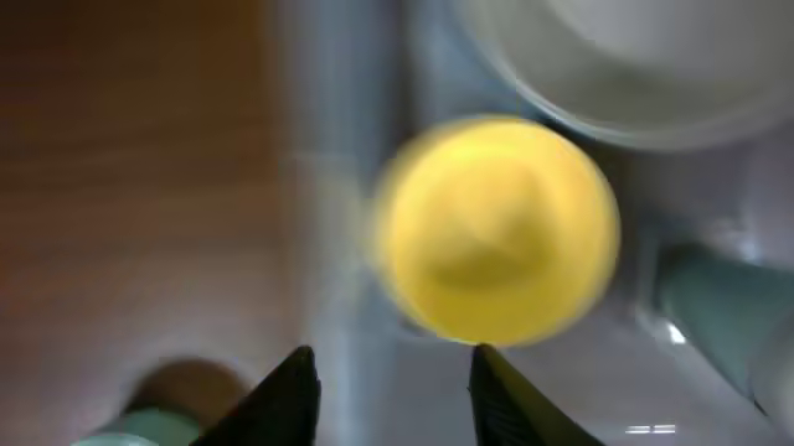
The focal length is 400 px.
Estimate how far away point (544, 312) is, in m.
0.228
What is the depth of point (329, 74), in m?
0.252
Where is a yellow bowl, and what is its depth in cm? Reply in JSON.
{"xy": [496, 229], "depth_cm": 25.1}
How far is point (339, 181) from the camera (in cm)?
26.7
